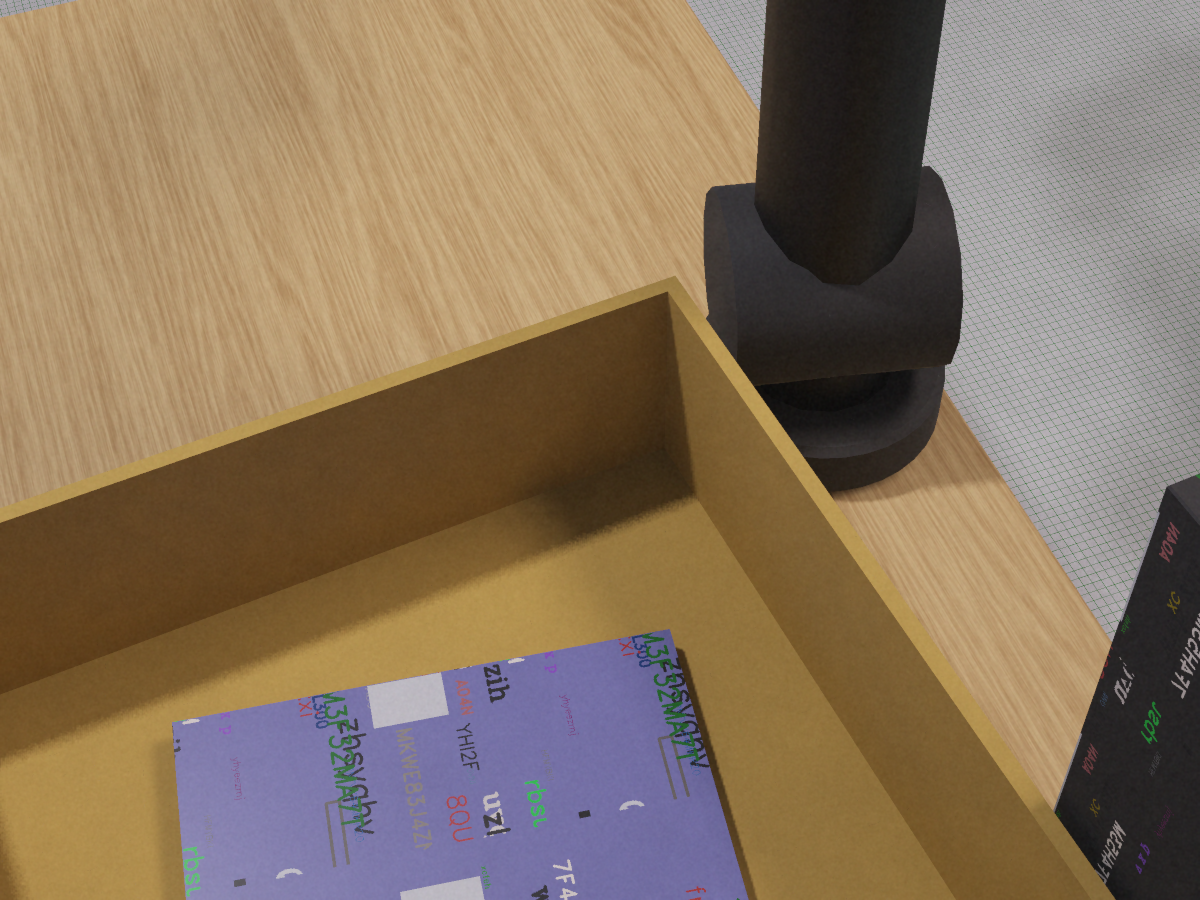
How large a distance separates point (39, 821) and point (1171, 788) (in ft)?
1.64

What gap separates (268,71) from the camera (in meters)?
1.20

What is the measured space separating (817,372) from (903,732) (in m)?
0.20

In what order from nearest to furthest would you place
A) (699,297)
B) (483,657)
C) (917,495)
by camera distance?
(483,657), (917,495), (699,297)

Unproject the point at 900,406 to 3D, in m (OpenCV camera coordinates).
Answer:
(0.155, -0.022, 0.960)

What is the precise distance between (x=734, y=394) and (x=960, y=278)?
12.9 cm

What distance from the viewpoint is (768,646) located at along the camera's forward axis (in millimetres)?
905

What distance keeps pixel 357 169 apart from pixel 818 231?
0.37 meters

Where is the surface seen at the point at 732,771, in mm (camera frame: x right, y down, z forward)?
(61, 148, 861)

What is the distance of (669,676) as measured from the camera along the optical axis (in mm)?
877

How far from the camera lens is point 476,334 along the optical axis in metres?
1.04

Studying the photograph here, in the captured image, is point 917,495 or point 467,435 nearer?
point 467,435

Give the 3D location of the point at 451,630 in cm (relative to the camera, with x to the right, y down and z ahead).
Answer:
(-7.3, 8.8, 91.3)

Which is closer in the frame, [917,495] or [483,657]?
[483,657]

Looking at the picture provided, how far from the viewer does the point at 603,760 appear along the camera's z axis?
0.85m

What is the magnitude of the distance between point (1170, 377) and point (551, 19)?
869mm

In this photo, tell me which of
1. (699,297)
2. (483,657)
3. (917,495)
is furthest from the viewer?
(699,297)

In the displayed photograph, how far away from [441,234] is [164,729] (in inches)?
14.04

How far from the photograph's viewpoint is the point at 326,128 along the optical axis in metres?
1.16

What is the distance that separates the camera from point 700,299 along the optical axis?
106.1cm

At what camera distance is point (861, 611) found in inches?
31.71

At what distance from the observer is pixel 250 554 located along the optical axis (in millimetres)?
900

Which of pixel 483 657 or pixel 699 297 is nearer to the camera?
pixel 483 657
